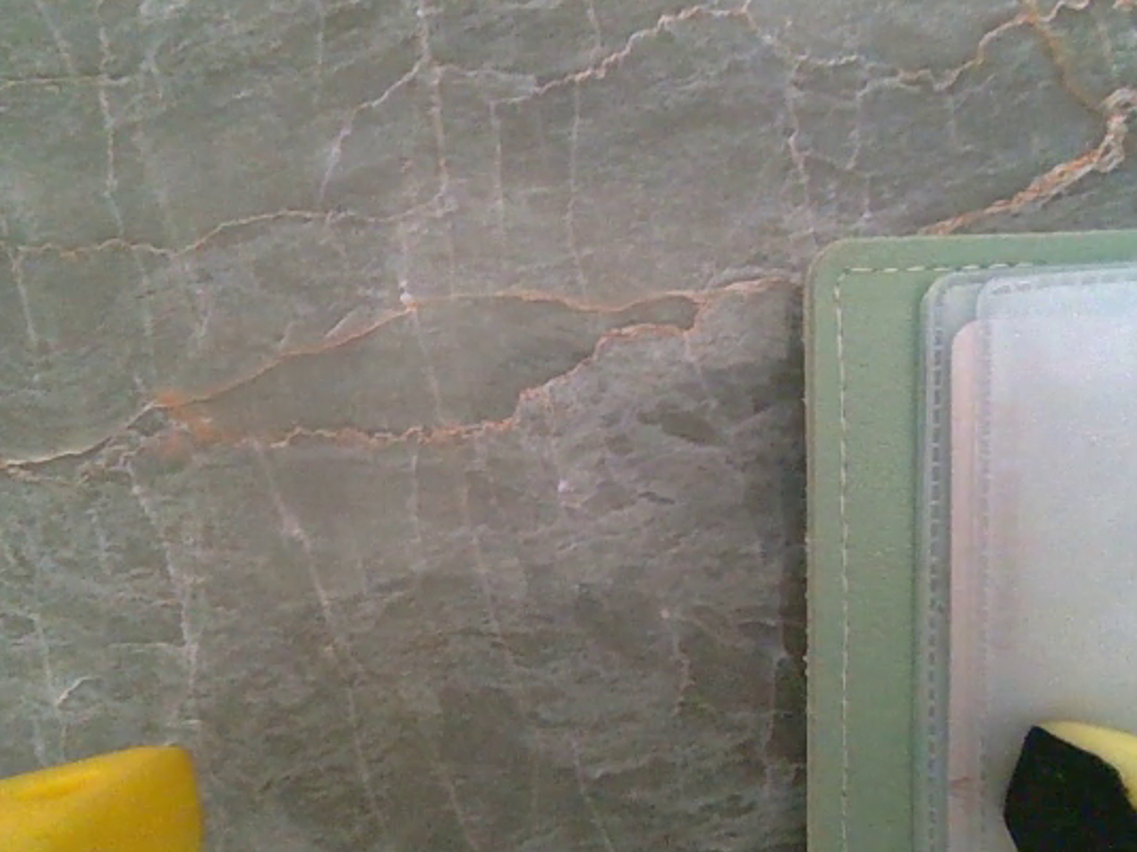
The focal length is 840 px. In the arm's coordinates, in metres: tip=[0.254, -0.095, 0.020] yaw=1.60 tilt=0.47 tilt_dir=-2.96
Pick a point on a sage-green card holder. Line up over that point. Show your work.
Sage-green card holder: pixel (876, 343)
Where the gripper would land: (614, 733)
Gap right in the picture ~ 0.031 m
Gap up in the picture ~ 0.047 m
Picture right, in the arm's axes = (cos(yaw), sin(yaw)) = (cos(1.60), sin(1.60)) = (-0.029, 1.000)
Picture up, in the arm's axes = (-sin(yaw), cos(yaw)) = (-1.000, -0.029)
Move = gap right * picture right + gap up * picture up = 0.031 * (-0.029, 1.000) + 0.047 * (-1.000, -0.029) = (-0.048, 0.030) m
Goal = tip + move = (0.254, -0.095) + (-0.048, 0.030) = (0.206, -0.065) m
Distance to move = sqrt((-0.048)**2 + 0.030**2) = 0.057 m
Lined up already (within 0.02 m)? 0.057 >= 0.02, so no
